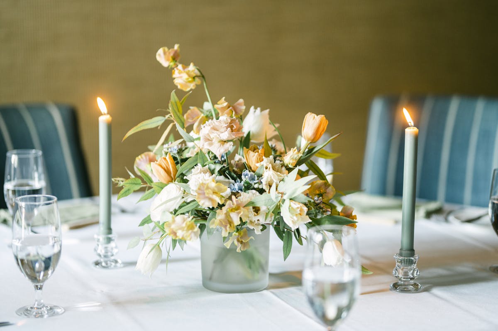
**Question:** To grasp the drinking glass with water located at (37,247), what opening width is needed? I need it in m.
**Answer:** Around 0.08 meters across.

**Question:** I'd like to know the width of the floral centerpiece. I need it in m.
**Answer:** About 0.41 meters, judging by the image.

**Question:** Estimate how far from the lens the sage green taper candle located at (410,188) is. I need it in m.
**Answer:** Roughly 1.60 meters.

**Question:** Can u tell how long the sage green taper candle located at (410,188) is
I need it in m.
**Answer:** That's around 0.25 meters.

**Question:** If you measured the drinking glass with water located at (37,247) with a tape, what would you get along its longest side? I need it in m.
**Answer:** Roughly 0.19 meters.

